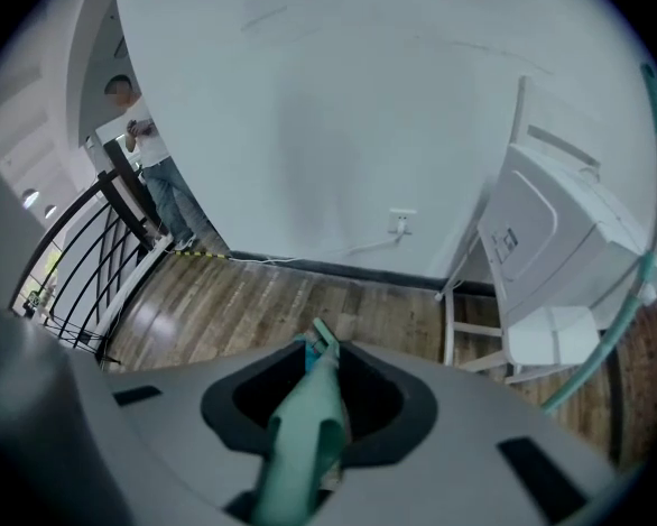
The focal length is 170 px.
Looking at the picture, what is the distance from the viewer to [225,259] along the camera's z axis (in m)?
1.135

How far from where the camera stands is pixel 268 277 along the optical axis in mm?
968

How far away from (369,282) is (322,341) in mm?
375

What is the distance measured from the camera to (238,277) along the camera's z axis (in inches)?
39.40

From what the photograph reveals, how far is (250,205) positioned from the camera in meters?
0.687

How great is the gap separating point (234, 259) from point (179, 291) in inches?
19.84

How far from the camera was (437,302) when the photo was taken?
71.2 cm

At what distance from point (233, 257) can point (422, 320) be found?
118.7cm

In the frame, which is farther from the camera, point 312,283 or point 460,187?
point 312,283

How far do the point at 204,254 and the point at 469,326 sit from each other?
177.3 centimetres

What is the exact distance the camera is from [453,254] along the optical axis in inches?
22.44

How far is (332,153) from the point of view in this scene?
43.1 cm

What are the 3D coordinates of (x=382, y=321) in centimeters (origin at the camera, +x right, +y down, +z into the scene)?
(23.8, 25.7, 70.8)

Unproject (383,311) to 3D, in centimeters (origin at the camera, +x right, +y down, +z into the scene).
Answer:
(25.1, 22.0, 73.8)

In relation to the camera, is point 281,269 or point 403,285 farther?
point 281,269

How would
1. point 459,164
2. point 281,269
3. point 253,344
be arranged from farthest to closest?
point 281,269 → point 253,344 → point 459,164

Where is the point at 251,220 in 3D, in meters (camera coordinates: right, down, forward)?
(-0.372, -0.205, 0.760)

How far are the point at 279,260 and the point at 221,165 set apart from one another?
0.570m

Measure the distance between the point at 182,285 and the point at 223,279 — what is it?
421 mm

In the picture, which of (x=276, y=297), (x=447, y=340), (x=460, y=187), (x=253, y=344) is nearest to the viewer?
(x=460, y=187)

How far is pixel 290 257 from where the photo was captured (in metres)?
0.904

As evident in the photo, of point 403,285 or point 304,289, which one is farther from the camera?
point 304,289

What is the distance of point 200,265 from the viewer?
1150 millimetres
